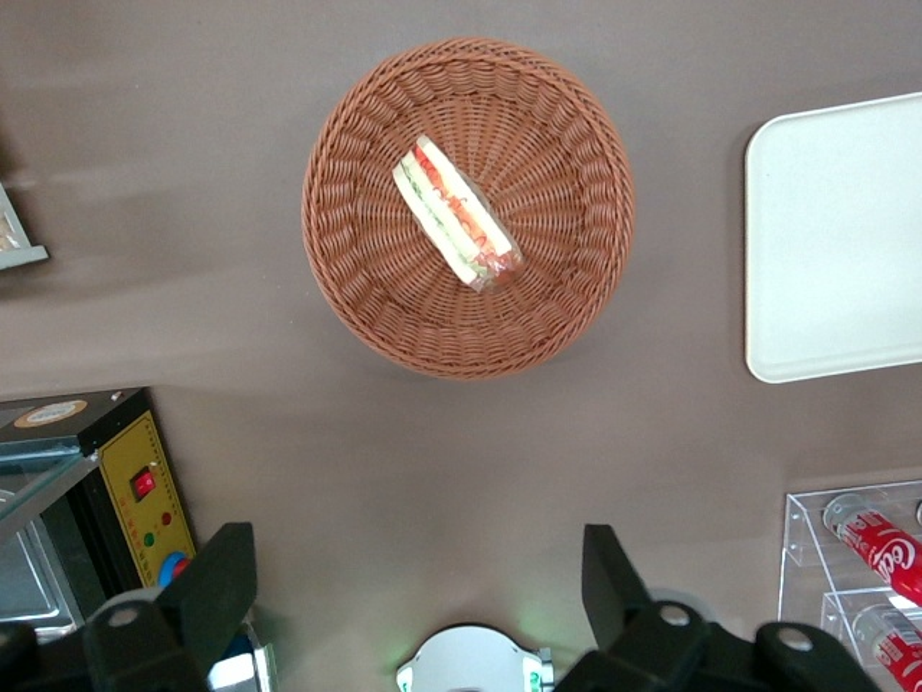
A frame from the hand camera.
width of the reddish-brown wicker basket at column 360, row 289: 29.0 cm.
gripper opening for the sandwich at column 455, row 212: 5.4 cm.
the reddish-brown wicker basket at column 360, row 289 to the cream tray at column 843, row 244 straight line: 47.9 cm.
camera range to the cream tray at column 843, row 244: 55.1 cm.
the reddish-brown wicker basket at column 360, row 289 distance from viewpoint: 53.9 cm.
